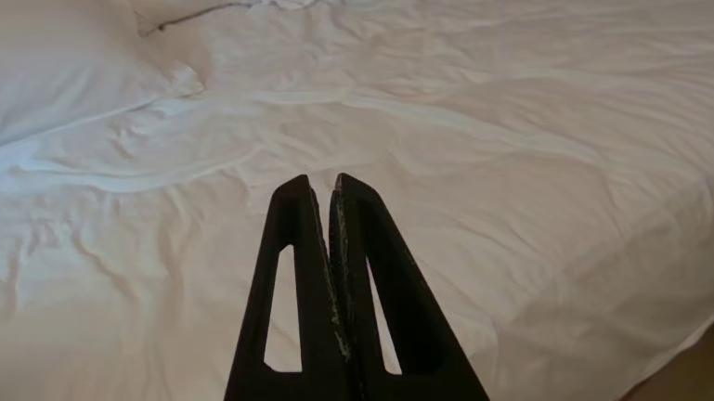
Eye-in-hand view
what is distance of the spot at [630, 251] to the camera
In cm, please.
That's 63.5 centimeters.
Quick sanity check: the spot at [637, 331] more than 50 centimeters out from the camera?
yes
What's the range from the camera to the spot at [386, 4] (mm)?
1190 millimeters from the camera.
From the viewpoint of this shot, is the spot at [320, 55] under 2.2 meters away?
yes
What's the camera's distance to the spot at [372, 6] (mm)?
The camera is 1191 millimeters from the spot at [372, 6].
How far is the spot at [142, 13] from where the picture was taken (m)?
Somewhere near 1.239 meters.
